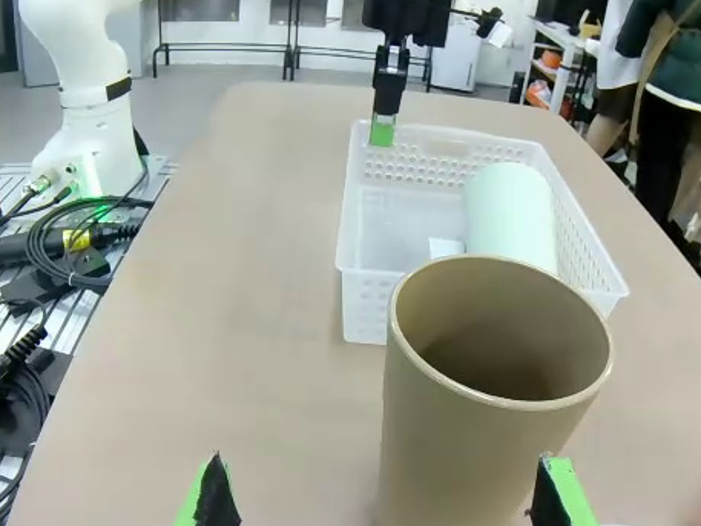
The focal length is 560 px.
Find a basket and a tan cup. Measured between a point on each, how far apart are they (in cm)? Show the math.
Basket: at (404, 189), depth ≈ 61.9 cm
Tan cup: at (499, 353), depth ≈ 25.4 cm
Gap in the image plane ≈ 15.6 cm
Depth gap = 61.9 − 25.4 = 36.5 cm
Total distance = √(gap in the image plane² + depth gap²) = √(15.6² + 36.5²) = 39.7 cm
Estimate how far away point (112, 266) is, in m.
0.680
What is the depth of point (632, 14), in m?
1.552
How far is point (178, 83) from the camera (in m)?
3.279
